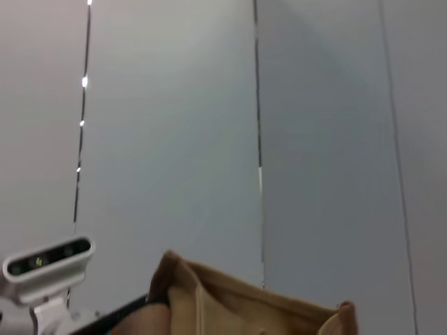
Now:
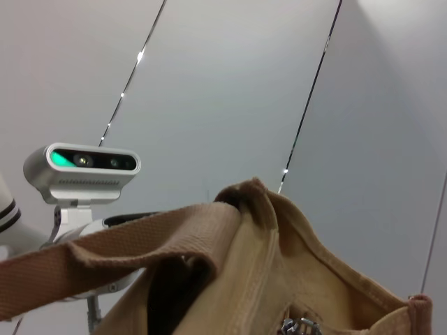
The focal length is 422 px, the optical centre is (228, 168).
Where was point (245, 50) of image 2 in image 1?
[187, 62]
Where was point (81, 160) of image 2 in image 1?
[37, 261]
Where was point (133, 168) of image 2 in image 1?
[88, 248]
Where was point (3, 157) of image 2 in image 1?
out of view
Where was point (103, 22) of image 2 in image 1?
[44, 87]
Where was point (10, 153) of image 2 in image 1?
[2, 239]
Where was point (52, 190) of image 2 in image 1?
[21, 296]
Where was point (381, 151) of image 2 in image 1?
[338, 119]
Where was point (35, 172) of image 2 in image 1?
[1, 286]
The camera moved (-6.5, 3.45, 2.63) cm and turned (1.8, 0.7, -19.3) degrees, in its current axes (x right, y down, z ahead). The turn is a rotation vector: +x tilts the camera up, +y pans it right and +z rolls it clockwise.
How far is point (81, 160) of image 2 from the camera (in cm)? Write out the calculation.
Same point in image 1: (37, 261)
Lens distortion: small
With the camera's turn undone = (37, 261) rotated by (-1.8, -0.7, 19.3) degrees = (7, 205)
Disparity in x = 7 - 81 = -74 px
Pixels from centre = 7 - 228 = -221 px
Depth = (focal length * move right - pixels from centre * move ahead) / disparity = (422 * (-6.5) - (-221) * 2.63) / (-74) = (-2743 - (-581.23)) / (-74) = -2161.77 / (-74) = 29.2 cm
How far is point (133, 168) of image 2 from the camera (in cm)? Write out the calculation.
Same point in image 1: (88, 248)
Lens distortion: small
With the camera's turn undone = (88, 248) rotated by (-1.8, -0.7, 19.3) degrees = (61, 210)
Disparity in x = 61 - 133 = -72 px
Pixels from centre = 61 - 228 = -167 px
Depth = (focal length * move right - pixels from centre * move ahead) / disparity = (422 * (-6.5) - (-167) * 2.63) / (-72) = (-2743 - (-439.21)) / (-72) = -2303.79 / (-72) = 32.0 cm
